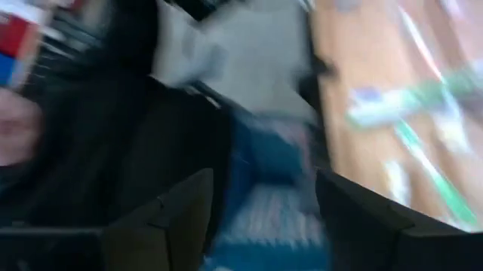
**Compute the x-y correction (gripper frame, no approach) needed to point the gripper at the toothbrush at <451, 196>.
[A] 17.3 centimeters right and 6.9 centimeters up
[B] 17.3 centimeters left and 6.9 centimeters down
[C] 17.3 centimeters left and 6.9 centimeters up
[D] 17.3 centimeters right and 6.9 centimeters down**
[D] 17.3 centimeters right and 6.9 centimeters down

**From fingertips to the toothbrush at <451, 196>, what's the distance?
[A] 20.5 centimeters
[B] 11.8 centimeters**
[A] 20.5 centimeters

